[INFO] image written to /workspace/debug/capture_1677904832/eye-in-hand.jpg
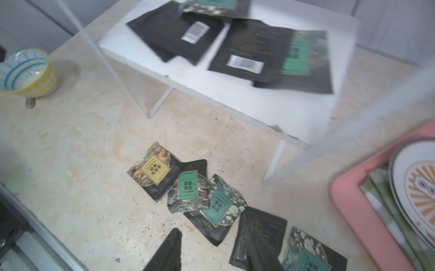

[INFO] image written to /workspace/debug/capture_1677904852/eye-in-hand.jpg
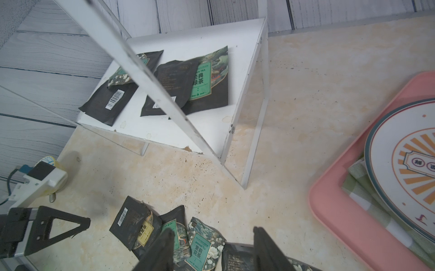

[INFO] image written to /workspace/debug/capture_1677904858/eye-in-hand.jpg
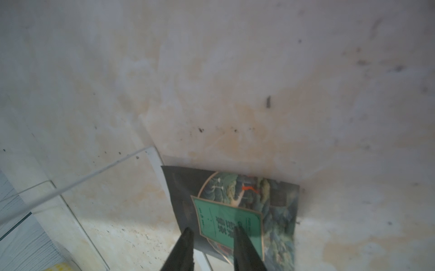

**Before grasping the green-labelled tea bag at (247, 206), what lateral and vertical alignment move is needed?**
Lining the jaws up with the green-labelled tea bag at (247, 206) requires a translation of 2.0 cm right and 1.2 cm up.

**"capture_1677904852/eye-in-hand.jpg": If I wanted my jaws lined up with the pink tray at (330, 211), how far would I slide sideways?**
With respect to the gripper tips, the lateral displacement of the pink tray at (330, 211) is 17.4 cm right.

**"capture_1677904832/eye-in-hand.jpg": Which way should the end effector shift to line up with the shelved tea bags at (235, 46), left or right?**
To grasp the shelved tea bags at (235, 46), the jaws have to slide right.

